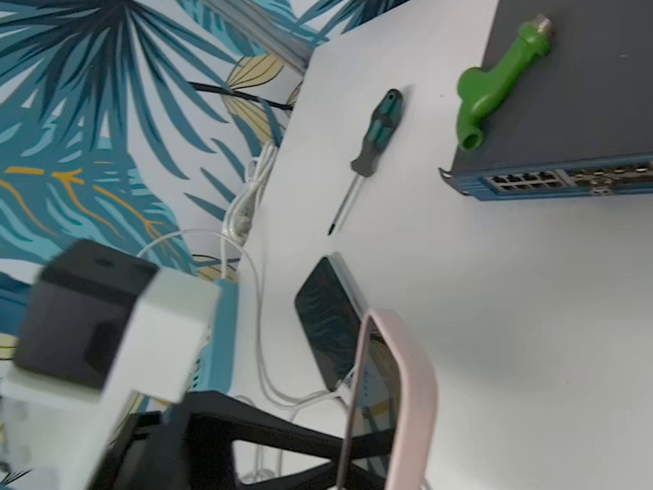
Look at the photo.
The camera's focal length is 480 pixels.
Report the depth value at the spot at pixel (x=646, y=49). Round it. Reply in plain English.
I'd estimate 28 centimeters.
Could you check if the spot at pixel (x=363, y=114) is closer to the camera than 30 centimeters?
no
From where the camera stands, is the spot at pixel (x=475, y=37) or the spot at pixel (x=626, y=124) closer? Reply in plain English.
Looks like the spot at pixel (x=626, y=124).
Tell me the distance from the viewpoint to the spot at pixel (x=208, y=134). Round it. Reply in plain English.
That's 83 centimeters.
